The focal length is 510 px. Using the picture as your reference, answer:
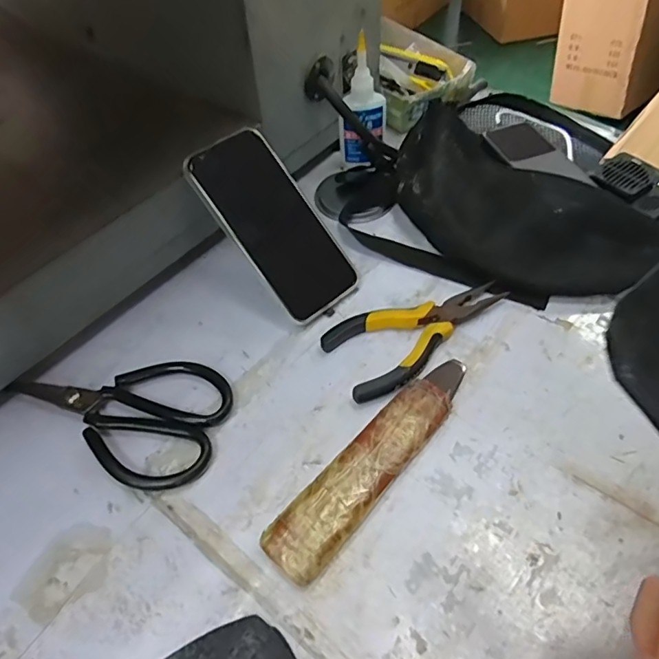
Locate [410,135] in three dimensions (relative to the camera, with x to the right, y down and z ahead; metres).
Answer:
(0.081, -0.194, 0.514)

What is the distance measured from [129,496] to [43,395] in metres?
0.11

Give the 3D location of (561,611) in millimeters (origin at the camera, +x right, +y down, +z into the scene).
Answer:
(134, 163, 297)

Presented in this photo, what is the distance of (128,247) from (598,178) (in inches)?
16.00

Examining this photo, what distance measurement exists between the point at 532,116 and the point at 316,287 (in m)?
0.33

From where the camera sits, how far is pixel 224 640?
29.5 centimetres

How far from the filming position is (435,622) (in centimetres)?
29.7

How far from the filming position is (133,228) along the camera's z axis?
40.5 centimetres

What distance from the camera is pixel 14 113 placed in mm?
489

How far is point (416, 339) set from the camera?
414mm

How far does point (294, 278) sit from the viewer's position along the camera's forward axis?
16.83 inches

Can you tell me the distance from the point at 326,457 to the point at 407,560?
3.35 inches

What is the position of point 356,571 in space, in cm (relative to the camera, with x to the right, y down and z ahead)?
(1.7, 14.8, 31.5)

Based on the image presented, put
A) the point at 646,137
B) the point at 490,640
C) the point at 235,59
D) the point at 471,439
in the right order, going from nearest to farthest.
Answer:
the point at 490,640 < the point at 471,439 < the point at 235,59 < the point at 646,137

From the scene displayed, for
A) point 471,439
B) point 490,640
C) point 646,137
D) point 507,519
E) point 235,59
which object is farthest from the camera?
point 646,137

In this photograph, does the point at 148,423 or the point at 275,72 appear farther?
the point at 275,72

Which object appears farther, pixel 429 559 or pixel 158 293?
pixel 158 293

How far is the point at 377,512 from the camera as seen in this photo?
1.107 ft

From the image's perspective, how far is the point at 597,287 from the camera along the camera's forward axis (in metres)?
0.43

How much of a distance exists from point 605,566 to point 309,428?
206mm

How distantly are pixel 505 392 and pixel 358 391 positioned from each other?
0.365ft

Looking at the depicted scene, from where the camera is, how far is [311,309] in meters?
0.43

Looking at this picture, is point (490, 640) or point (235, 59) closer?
point (490, 640)
